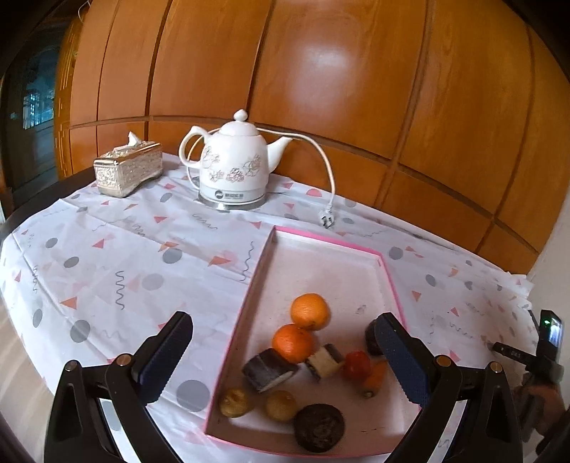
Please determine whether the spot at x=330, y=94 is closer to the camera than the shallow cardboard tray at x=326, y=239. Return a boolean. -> false
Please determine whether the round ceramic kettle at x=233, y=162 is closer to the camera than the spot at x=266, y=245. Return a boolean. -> false
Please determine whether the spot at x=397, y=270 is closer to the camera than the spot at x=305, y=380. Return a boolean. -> false
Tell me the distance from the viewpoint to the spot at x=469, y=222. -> 456 millimeters
